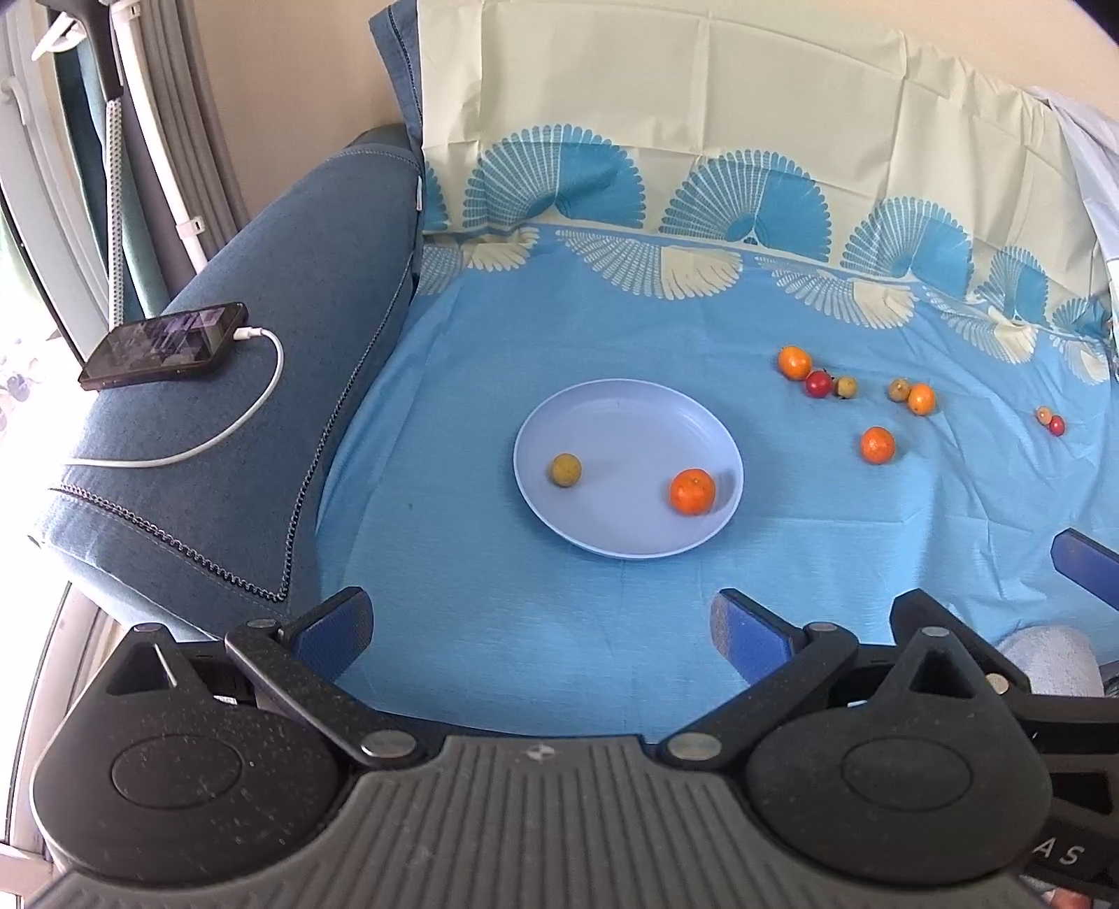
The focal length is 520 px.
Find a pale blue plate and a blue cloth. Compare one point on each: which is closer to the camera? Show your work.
Pale blue plate: at (635, 433), depth ≈ 47.3 cm
Blue cloth: at (503, 626), depth ≈ 36.5 cm
Comparison: 36.5 < 47.3
Answer: blue cloth
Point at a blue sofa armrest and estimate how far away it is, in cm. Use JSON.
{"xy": [200, 544], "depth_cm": 26.9}
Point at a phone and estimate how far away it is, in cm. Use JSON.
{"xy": [180, 345], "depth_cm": 31.2}
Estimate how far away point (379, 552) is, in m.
0.402
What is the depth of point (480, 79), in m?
0.546
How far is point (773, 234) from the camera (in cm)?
67.0
